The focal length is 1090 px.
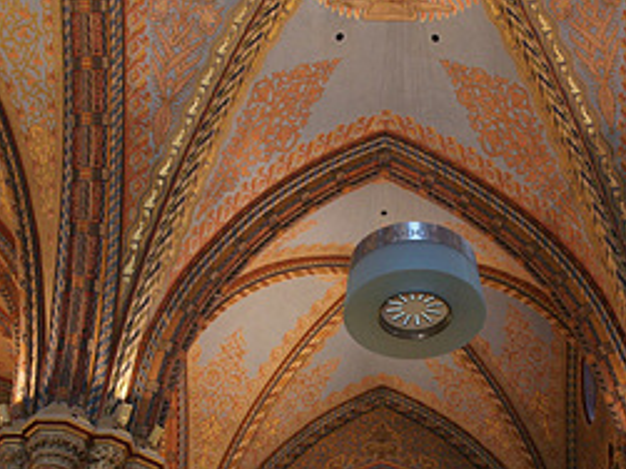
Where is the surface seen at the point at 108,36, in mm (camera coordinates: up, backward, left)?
(1802, -10338, 1852)

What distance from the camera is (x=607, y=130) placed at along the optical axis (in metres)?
10.6

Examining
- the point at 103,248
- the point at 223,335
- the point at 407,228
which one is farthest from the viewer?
the point at 223,335

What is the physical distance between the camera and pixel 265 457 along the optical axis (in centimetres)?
1493

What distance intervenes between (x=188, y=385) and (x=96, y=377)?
4.54m

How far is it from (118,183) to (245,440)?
522 centimetres

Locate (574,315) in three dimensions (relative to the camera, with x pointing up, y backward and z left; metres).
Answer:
(-0.83, -10.98, -2.69)

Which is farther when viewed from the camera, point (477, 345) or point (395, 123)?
point (477, 345)

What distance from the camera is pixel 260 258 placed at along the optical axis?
12577 millimetres

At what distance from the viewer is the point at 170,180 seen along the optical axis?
10.5 metres

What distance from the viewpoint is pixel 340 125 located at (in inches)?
462

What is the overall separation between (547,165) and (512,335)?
3.48 meters

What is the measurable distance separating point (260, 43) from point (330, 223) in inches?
107

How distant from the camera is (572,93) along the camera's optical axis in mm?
10643

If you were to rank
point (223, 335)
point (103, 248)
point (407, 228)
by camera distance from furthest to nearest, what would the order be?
1. point (223, 335)
2. point (103, 248)
3. point (407, 228)

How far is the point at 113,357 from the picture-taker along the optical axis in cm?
974

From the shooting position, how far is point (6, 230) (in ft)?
36.4

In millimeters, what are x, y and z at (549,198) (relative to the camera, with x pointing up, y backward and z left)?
(376, -11239, -2470)

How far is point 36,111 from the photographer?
10.6m

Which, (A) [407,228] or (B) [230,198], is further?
(B) [230,198]

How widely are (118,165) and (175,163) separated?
1.74 feet

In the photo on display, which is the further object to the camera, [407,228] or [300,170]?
[300,170]

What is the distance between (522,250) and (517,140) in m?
1.15
